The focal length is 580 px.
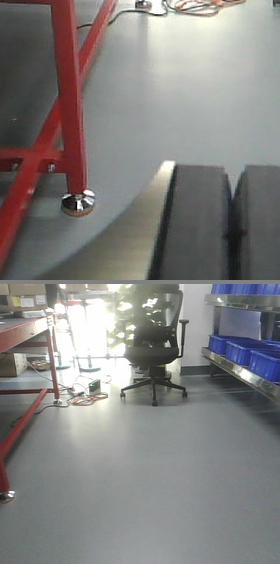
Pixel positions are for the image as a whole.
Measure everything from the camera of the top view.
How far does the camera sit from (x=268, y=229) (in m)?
0.098

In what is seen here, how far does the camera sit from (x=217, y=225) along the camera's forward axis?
0.331 ft

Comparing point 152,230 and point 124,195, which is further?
point 124,195

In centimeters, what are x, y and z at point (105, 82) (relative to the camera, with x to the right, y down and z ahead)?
(-11.6, -19.3, 198.8)

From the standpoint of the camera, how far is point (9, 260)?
1.346m

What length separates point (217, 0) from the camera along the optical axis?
2.586m

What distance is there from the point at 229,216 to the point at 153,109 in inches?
68.15

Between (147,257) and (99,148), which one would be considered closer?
(147,257)

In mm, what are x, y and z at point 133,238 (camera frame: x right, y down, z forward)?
(-1, 16, 97)

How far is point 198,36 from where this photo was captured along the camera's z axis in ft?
7.517

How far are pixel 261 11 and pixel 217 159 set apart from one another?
44.50 inches

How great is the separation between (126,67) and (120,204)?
0.728 m

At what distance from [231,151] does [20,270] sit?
0.637 meters

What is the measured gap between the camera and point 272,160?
5.292 feet

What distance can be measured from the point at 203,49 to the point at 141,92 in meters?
0.391

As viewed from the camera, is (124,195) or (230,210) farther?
(124,195)

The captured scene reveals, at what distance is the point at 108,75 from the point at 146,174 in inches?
22.47

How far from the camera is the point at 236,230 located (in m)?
0.100

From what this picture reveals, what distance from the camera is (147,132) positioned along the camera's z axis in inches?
68.12

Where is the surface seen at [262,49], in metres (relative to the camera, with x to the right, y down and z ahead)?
(0.462, -0.342, 2.179)

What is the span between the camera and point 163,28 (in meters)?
2.362
